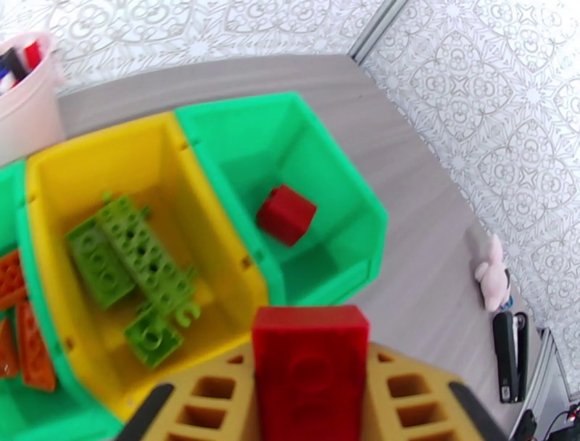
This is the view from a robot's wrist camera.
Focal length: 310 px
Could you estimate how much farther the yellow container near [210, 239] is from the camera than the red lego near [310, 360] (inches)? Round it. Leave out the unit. 4
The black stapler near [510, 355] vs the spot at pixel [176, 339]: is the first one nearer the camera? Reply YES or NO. NO
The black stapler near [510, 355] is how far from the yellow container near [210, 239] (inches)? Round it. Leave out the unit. 16
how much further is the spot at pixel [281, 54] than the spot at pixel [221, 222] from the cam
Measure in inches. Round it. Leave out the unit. 12
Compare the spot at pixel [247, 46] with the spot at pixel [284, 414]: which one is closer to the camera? spot at pixel [284, 414]
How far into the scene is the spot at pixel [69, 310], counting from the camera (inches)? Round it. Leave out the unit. 4
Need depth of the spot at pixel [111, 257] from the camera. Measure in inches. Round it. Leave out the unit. 7
